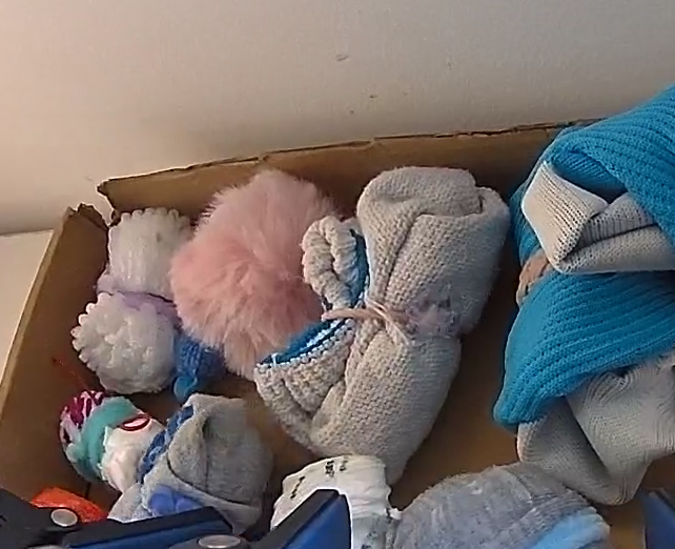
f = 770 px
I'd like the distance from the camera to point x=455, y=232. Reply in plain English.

The distance from the camera to point x=455, y=232 is 21.7 centimetres.

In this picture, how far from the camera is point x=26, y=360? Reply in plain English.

Seen from the camera, point x=26, y=360 lies at a depth of 26.3 centimetres.

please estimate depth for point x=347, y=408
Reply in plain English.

The distance between the lens and point x=347, y=408 is 21.7 centimetres.

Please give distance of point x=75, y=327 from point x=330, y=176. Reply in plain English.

Measured point to point, point x=75, y=327 and point x=330, y=176 are 10.9 centimetres apart.

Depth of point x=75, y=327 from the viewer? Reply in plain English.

By my estimate, point x=75, y=327 is 27.9 centimetres from the camera.

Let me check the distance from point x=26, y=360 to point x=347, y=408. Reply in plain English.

The distance from point x=26, y=360 to point x=347, y=408 is 12.4 centimetres.

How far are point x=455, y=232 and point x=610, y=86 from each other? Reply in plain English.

Measured point to point, point x=455, y=232 and point x=610, y=86 are 9.4 centimetres apart.

